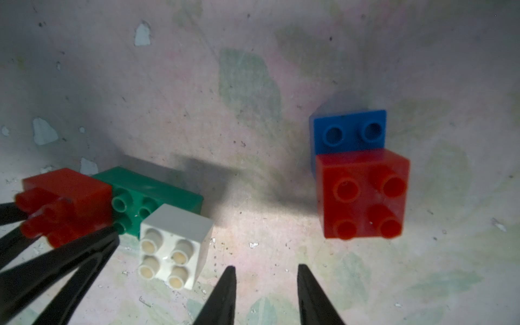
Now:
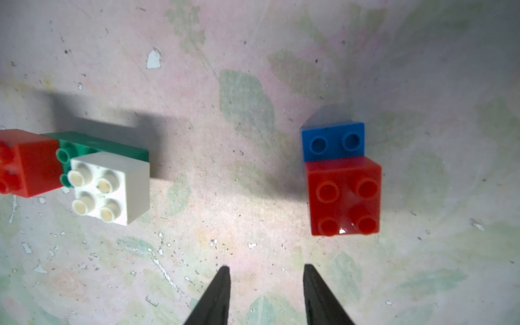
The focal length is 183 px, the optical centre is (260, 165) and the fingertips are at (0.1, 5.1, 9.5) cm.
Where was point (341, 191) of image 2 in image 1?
[361, 189]
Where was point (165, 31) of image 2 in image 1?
[156, 2]
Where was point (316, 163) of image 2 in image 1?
[331, 156]
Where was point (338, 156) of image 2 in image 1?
[356, 148]
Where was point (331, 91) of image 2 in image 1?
[346, 74]
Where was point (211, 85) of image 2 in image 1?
[209, 66]
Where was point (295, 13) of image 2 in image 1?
out of view
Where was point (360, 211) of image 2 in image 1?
[384, 212]
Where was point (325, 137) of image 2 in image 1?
[341, 126]
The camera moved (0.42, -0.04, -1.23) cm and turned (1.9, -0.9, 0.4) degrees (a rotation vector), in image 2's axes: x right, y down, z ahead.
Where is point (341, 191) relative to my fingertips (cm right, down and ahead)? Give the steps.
Match in image 1: (361, 189)
Lens distortion: small
With the camera's turn undone = (361, 189) rotated by (-1.9, 0.9, -0.4) degrees = (365, 195)
Shift in x = 365 − 341 = 24 px
Pixels from centre = 365 − 260 = 105 px
Depth = (focal length × move right − pixels from centre × move ahead) / shift = (183 × 0.42 − 105 × (-1.23)) / 24 = (76.86 − (-129.15)) / 24 = 206.01 / 24 = 8.6 cm
Right of the camera = (x − centre x) × depth / focal length = (341 − 260) × 8.6 / 183 = 3.8 cm
Down from the camera = (y − centre y) × depth / focal length = (191 − 165) × 8.6 / 183 = 1.2 cm
Offset = (right, down, depth) − fingertips = (3.8, 1.2, 8.6) − (0.1, 5.1, 9.5) = (3.7, -3.9, -0.9) cm
If I closed now, would that point be between the fingertips? no
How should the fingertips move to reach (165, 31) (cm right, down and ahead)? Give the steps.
Match in image 1: (156, 2)
Lens distortion: small
With the camera's turn undone = (156, 2) rotated by (-1.9, 0.9, -0.4) degrees = (162, 15)
Shift in y = 15 − 31 = -16 px
Pixels from centre = 15 − 165 = -150 px
Depth = (focal length × move down − pixels from centre × move ahead) / shift = (183 × (-0.04) − (-150) × (-1.23)) / (-16) = (-7.32 − 184.5) / (-16) = -191.82 / (-16) = 12.0 cm
Right of the camera ≈ -6.3 cm
Down from the camera ≈ -8.3 cm
Offset = (right, down, depth) − fingertips = (-6.3, -8.3, 12.0) − (0.1, 5.1, 9.5) = (-6.4, -13.4, 2.5) cm
If I closed now, would that point be between the fingertips? no
